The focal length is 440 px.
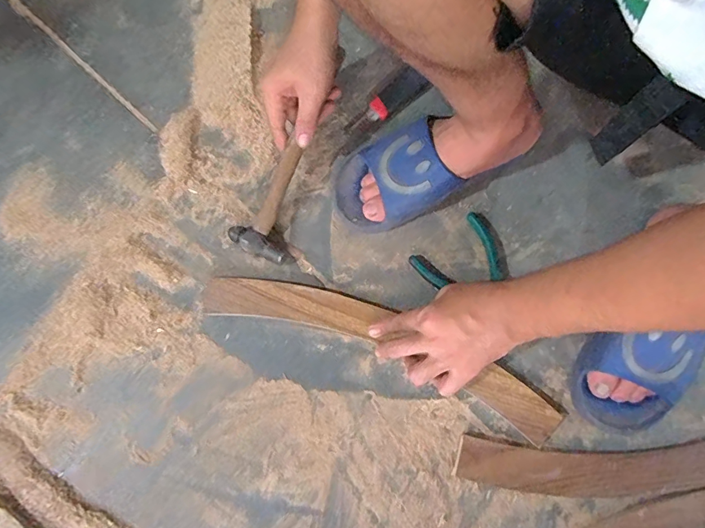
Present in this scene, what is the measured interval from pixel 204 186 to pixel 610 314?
50.2 cm

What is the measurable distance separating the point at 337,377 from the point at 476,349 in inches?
6.88

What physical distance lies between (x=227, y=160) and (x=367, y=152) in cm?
19.2

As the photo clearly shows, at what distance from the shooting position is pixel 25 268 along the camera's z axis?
589 millimetres

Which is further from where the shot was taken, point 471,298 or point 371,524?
point 371,524

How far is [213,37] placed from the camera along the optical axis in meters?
0.650

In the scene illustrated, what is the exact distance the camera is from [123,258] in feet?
1.896

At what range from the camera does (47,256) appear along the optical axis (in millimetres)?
588

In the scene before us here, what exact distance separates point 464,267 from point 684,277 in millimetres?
294

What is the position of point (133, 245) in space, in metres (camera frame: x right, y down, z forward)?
(-0.280, -0.024, 0.584)

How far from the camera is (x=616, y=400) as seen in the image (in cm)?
47.4

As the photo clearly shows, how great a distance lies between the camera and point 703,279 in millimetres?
250

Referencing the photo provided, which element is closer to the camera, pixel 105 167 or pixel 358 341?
pixel 358 341

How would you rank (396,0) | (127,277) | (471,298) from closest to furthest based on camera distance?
(396,0) < (471,298) < (127,277)

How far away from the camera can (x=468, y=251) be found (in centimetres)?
55.2

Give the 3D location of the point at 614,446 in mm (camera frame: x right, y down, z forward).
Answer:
(303, 211, 484)

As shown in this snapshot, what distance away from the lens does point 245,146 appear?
0.610 meters

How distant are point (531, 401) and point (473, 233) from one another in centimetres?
21.4

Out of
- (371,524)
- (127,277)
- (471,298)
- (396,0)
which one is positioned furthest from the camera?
(127,277)

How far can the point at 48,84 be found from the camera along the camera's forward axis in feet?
2.141

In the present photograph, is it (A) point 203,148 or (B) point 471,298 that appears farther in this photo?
(A) point 203,148

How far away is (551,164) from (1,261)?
2.399ft

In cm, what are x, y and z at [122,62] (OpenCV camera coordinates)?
(-32.6, -28.8, 64.9)
